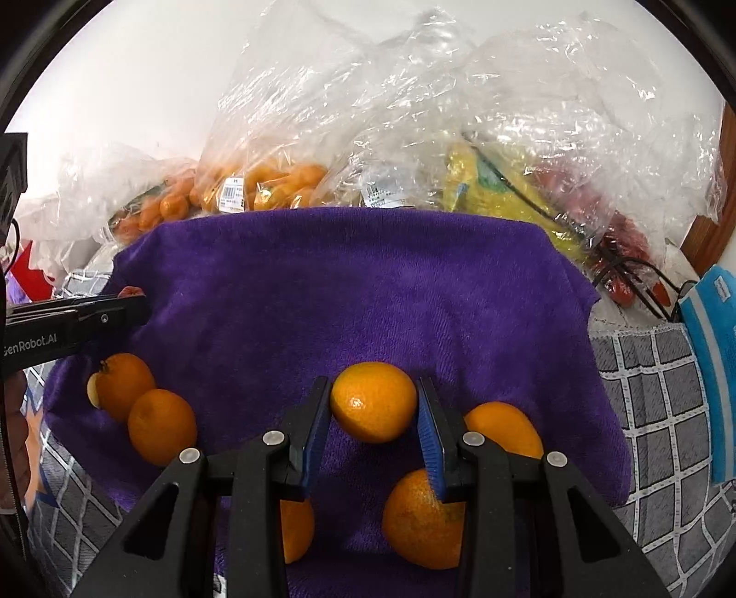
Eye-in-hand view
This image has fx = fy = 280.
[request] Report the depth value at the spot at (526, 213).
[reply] Roughly 17.6 cm.
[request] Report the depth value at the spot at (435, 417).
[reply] Roughly 8.7 cm.
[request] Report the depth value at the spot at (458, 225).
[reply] Roughly 16.8 cm.
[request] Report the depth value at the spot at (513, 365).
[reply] Roughly 13.3 cm.
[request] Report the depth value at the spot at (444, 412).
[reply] Roughly 8.9 cm.
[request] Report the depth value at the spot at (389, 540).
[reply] Roughly 7.7 cm.
